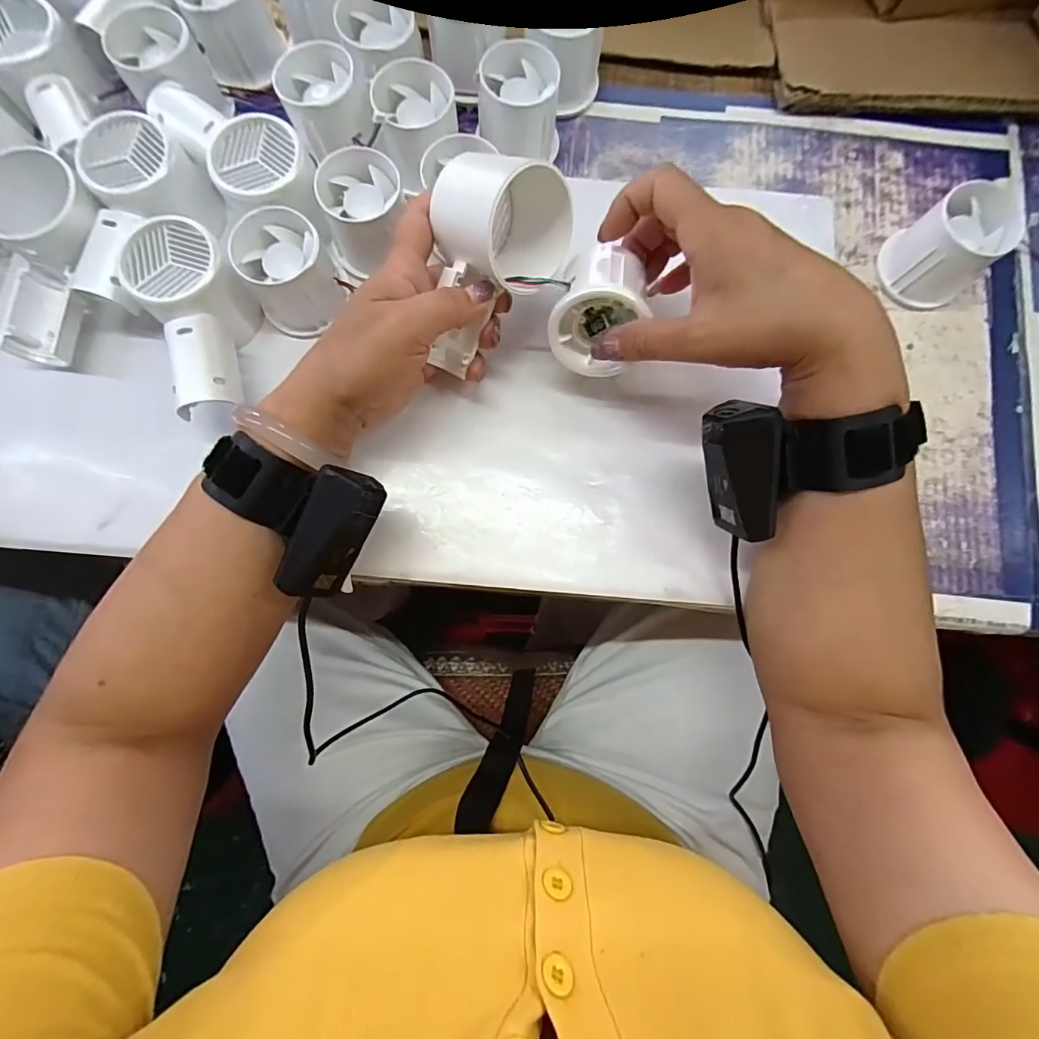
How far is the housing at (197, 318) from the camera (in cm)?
30.0
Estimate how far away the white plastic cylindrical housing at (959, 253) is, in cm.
31.9
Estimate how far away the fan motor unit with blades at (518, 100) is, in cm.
33.1
